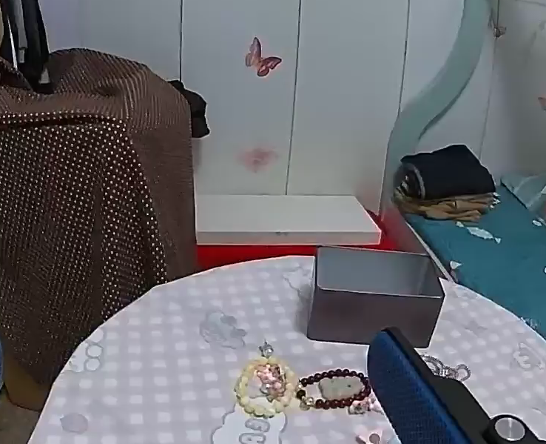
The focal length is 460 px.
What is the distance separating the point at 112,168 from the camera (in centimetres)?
78.2

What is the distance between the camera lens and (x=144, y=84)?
40.04 inches

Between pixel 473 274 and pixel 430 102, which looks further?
pixel 430 102

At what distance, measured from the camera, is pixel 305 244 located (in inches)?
56.08

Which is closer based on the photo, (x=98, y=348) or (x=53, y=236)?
(x=98, y=348)

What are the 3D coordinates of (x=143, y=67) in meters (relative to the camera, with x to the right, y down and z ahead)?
(-0.338, -0.413, 1.130)

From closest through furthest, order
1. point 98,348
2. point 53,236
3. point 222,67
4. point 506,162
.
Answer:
point 98,348 → point 53,236 → point 222,67 → point 506,162

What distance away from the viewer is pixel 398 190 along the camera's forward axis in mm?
1586

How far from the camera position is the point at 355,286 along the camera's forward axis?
1.826 feet

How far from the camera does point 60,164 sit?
0.782 metres

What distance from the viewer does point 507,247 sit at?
1.314 meters

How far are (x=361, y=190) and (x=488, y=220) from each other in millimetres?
506

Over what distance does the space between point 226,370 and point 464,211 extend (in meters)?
1.239

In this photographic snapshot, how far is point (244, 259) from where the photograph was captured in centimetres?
138.8

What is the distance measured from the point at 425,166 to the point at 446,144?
0.262 meters

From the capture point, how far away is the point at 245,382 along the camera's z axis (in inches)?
16.37

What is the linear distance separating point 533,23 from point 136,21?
1.536 meters

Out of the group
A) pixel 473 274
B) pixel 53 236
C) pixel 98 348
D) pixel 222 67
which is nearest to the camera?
pixel 98 348

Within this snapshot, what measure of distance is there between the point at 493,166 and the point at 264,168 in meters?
0.965

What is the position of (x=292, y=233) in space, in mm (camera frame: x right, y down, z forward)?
(61, 34, 1414)

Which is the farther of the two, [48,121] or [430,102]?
[430,102]

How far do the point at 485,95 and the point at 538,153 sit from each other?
0.397 meters

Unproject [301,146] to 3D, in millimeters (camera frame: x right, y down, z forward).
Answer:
(106, -269, 1622)
